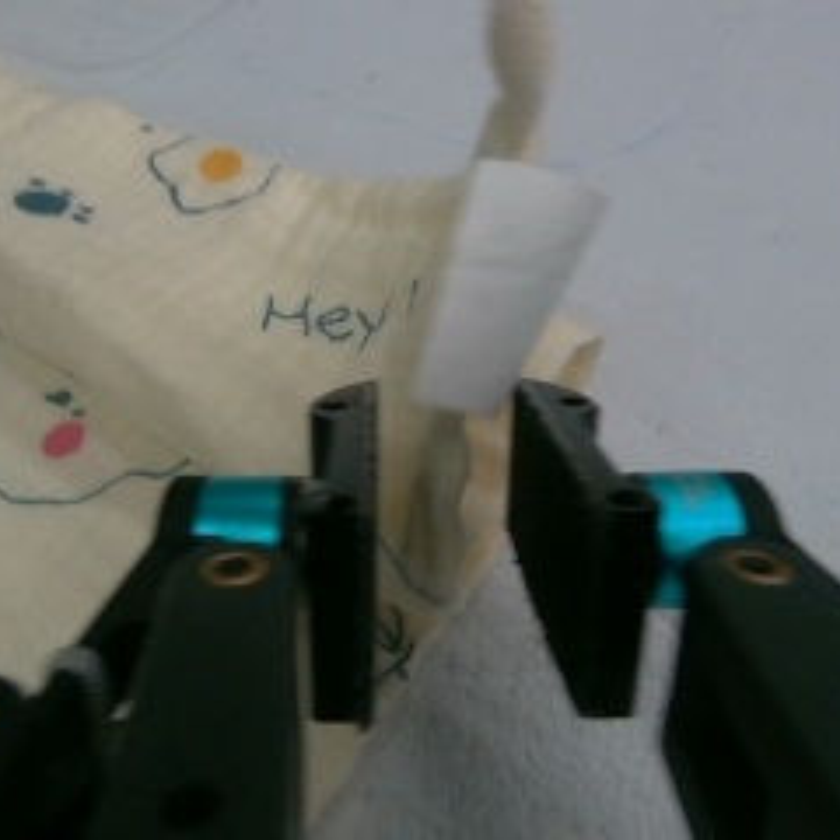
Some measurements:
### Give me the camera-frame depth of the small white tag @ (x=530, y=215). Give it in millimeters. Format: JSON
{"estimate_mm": 104}

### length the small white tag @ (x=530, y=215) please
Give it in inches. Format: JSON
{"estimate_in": 1.3}

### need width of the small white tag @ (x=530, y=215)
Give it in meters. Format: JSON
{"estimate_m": 0.016}

